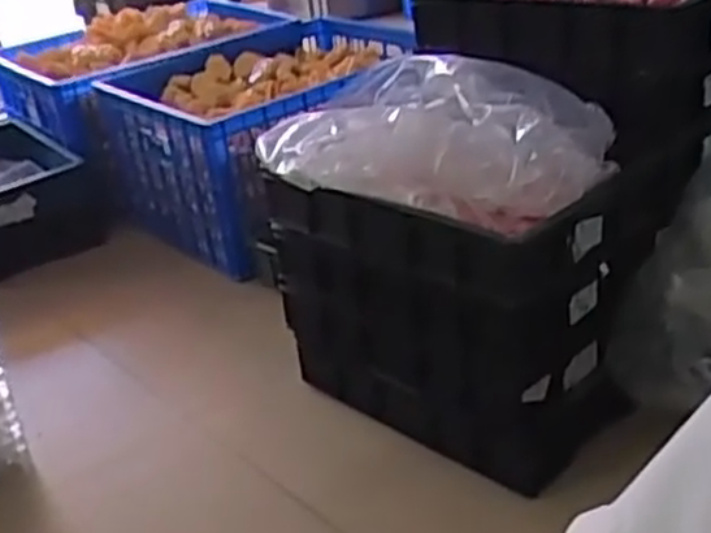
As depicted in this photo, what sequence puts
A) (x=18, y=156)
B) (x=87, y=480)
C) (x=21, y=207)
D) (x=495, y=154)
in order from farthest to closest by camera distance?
(x=18, y=156) > (x=21, y=207) > (x=87, y=480) > (x=495, y=154)

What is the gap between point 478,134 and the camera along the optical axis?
5.068 feet

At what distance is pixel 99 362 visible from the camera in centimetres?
210.4

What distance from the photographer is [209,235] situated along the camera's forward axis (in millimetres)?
2409

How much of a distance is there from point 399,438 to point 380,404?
7.5 centimetres

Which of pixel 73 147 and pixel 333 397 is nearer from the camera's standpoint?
pixel 333 397

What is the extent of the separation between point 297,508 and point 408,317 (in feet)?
1.244

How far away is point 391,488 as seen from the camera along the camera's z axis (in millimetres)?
1622

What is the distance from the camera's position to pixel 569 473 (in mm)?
1596

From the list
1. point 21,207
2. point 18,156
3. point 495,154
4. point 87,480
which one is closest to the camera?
point 495,154

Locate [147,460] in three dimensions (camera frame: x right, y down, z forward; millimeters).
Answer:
(-405, 379, 1852)

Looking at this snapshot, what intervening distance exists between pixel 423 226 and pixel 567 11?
552 millimetres

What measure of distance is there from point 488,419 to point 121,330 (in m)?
1.010

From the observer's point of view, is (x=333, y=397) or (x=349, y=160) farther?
(x=333, y=397)

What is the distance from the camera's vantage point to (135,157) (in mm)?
2579

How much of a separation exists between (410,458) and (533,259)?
0.458 metres

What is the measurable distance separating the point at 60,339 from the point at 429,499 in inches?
41.44

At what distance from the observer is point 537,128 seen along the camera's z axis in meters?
1.405

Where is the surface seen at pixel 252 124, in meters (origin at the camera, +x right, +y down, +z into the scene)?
(-0.245, -0.341, 2.266)

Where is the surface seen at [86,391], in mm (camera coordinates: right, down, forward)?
(-563, 263, 1997)

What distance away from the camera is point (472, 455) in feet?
5.415

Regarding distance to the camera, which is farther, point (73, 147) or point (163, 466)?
point (73, 147)

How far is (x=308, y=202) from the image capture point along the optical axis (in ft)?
5.477
